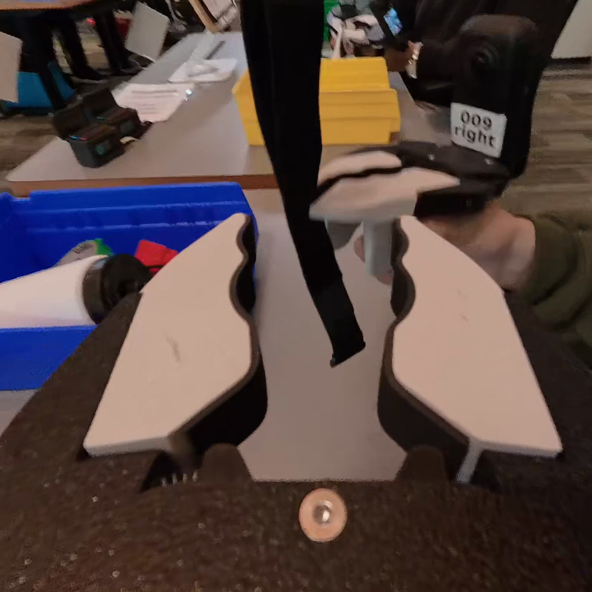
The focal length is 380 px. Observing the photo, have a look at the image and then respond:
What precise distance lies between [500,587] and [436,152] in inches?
9.77

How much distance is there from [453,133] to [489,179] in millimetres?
62

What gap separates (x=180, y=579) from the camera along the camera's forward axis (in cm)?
4.9

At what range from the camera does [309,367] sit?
0.39m

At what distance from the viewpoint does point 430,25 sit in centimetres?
79.9

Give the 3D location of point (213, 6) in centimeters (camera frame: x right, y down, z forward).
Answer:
(-20.5, -73.5, 90.6)

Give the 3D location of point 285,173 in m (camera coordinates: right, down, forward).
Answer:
(-0.004, -0.055, 0.163)

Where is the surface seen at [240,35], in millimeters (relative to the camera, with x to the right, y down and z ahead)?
(-217, -1046, 1437)

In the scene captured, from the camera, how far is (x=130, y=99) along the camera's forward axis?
0.94m

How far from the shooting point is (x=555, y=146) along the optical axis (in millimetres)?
2096

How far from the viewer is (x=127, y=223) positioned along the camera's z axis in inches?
19.17

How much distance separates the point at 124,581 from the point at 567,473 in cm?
6.0

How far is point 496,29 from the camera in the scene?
0.20 metres

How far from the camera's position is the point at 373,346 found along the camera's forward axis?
39.5 centimetres

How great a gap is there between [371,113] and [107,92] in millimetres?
516

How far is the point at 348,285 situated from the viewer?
0.46m

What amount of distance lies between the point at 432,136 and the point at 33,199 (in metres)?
0.64

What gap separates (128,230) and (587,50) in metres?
4.29
